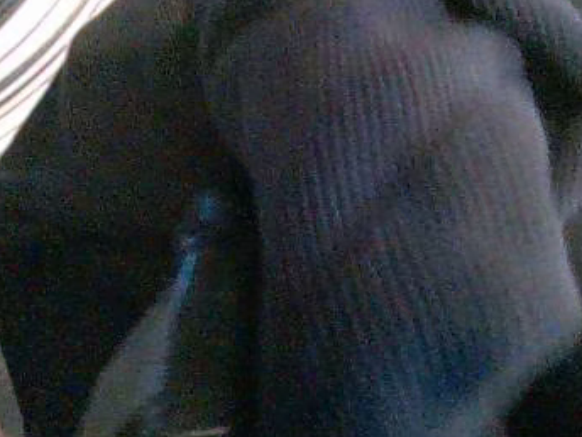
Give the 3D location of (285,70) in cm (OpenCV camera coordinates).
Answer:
(0.0, -1.4, 6.4)

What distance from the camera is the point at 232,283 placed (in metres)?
0.068

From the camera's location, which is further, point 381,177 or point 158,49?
point 158,49

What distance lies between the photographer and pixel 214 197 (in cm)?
8.0

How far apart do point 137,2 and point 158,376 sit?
0.201ft

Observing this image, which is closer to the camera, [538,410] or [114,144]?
[538,410]

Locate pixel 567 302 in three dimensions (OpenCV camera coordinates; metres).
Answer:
(0.024, 0.007, 0.058)

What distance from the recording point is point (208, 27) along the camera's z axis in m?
0.074

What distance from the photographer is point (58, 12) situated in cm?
49.5

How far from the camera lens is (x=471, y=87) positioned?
61 millimetres

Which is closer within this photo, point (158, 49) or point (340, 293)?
point (340, 293)

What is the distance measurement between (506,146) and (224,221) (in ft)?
0.102

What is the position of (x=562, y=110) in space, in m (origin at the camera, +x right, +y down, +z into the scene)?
(0.029, -0.011, 0.070)

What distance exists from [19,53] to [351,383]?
49.8 centimetres

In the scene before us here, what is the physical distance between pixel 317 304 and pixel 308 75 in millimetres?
21

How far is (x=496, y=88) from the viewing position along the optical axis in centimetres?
6.2

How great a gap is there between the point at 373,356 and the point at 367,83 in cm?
2.4

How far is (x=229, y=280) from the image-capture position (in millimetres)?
69

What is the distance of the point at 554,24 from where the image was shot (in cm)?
6.6

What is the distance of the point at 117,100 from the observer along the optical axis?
107mm
